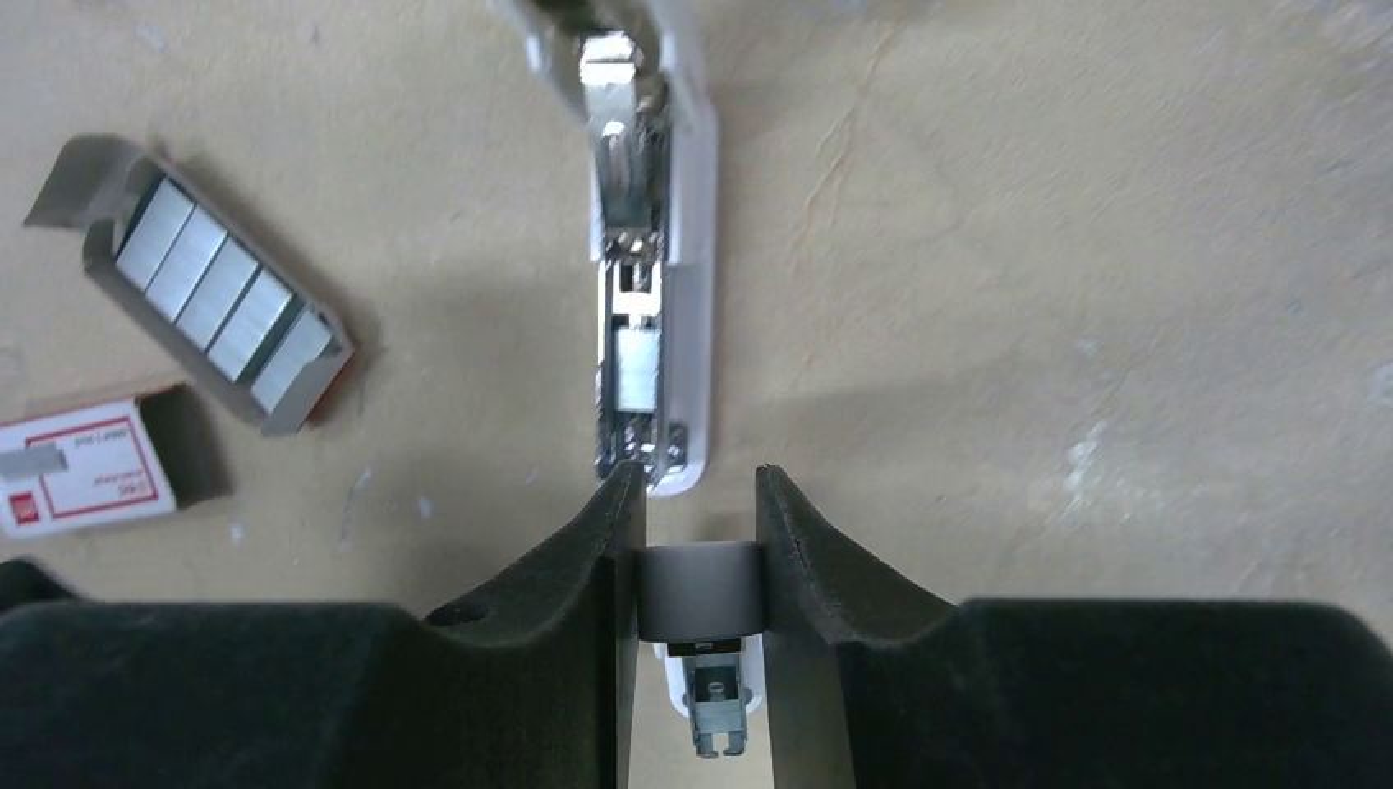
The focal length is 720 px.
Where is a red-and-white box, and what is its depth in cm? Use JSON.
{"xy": [89, 477], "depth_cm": 21.9}
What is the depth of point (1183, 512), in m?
0.181
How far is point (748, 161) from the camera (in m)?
0.182
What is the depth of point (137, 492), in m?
0.217
